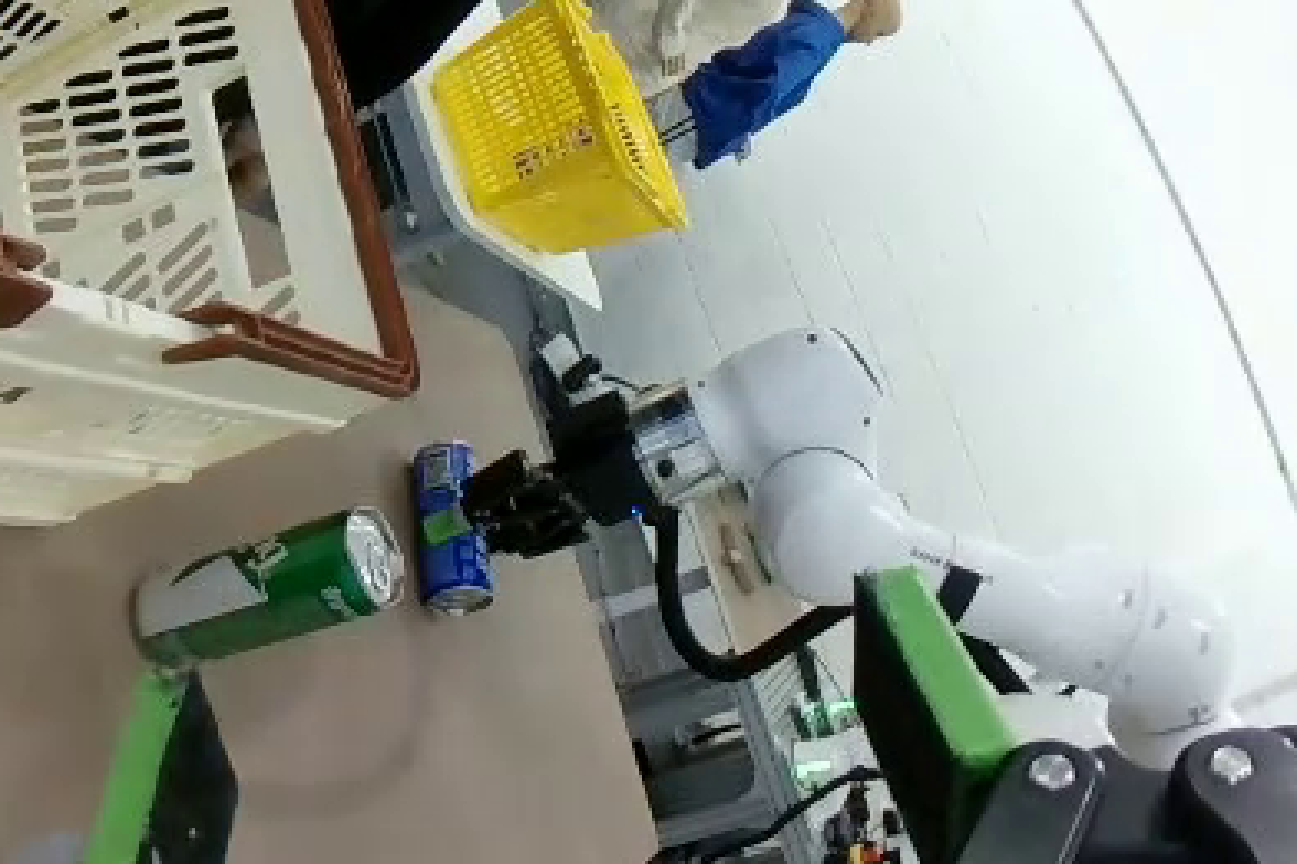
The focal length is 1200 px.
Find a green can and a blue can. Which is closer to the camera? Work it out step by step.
Green can: at (322, 574), depth ~ 54.2 cm
Blue can: at (454, 551), depth ~ 88.5 cm
Comparison: 54.2 < 88.5
Closer: green can
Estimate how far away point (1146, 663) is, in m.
0.76
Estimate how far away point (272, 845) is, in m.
0.60
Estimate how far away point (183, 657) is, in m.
0.58
